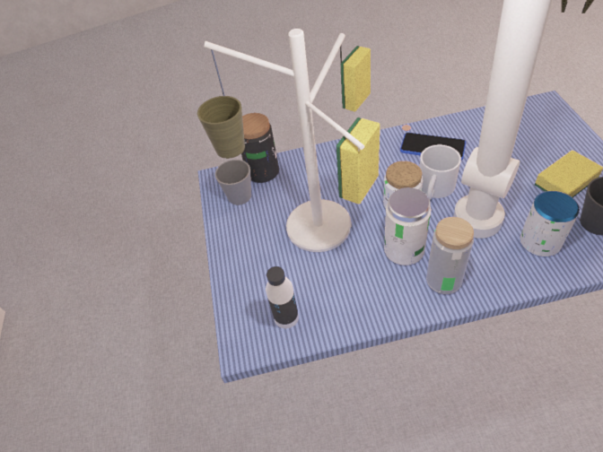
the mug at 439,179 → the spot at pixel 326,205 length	239mm
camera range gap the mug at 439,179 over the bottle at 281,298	196mm
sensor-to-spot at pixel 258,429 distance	1634mm
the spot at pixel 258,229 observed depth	1039mm
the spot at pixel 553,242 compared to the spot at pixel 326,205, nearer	the spot at pixel 553,242
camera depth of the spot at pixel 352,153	683mm
